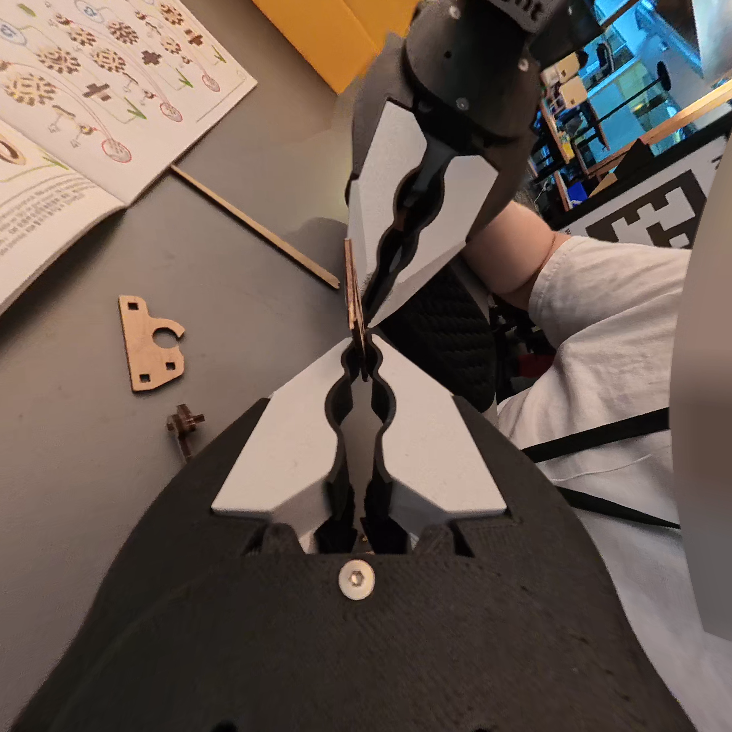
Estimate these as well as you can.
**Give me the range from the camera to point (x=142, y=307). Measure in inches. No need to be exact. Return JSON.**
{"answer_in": 5}

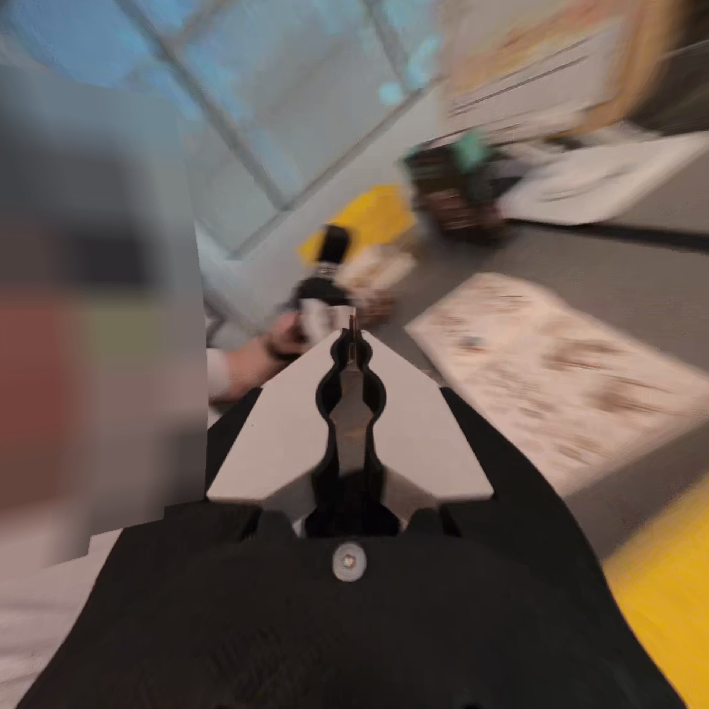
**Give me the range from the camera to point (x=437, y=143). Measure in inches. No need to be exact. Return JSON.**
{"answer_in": 17}

